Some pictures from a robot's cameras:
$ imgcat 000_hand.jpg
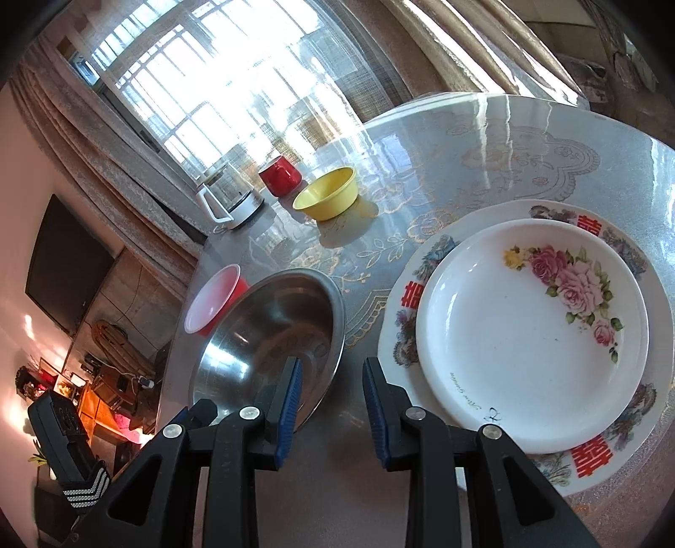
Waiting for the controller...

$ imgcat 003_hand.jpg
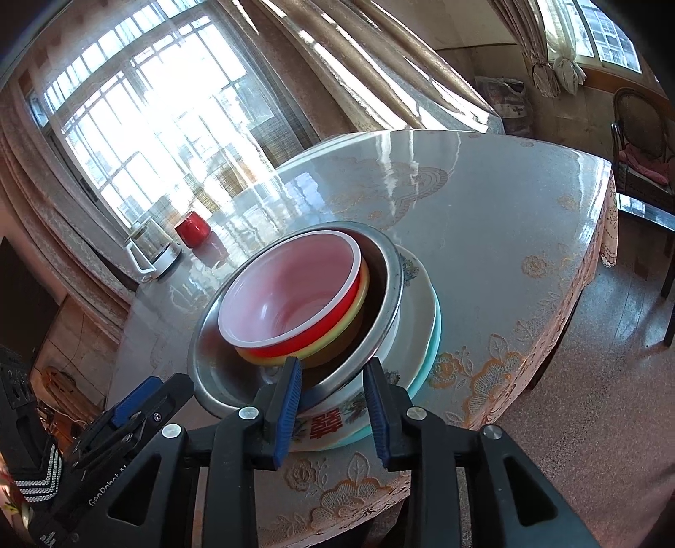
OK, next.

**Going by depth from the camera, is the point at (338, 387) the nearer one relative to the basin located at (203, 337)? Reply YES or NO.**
YES

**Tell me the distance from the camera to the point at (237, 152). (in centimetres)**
101.5 centimeters

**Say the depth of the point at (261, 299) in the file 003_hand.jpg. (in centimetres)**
21.3 centimeters

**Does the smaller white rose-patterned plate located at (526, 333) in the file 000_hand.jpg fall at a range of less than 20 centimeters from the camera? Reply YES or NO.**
YES

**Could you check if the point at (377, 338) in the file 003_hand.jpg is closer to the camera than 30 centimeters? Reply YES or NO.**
YES

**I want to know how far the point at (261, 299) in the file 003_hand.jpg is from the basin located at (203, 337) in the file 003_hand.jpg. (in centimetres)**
6.0 centimeters

